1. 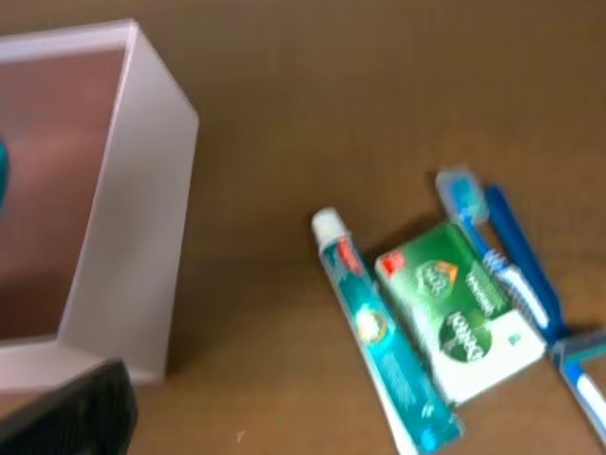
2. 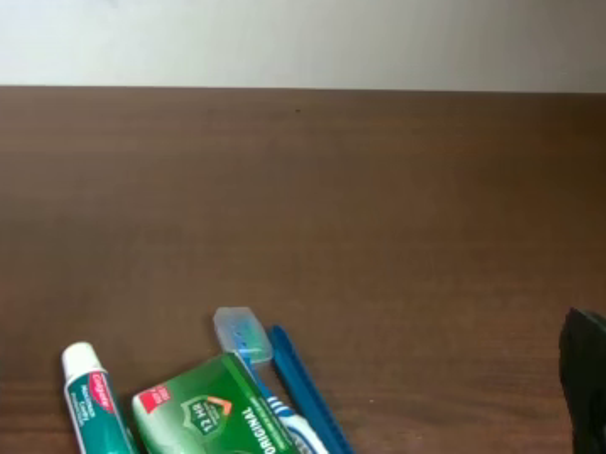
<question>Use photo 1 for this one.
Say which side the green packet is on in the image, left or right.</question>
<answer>Right</answer>
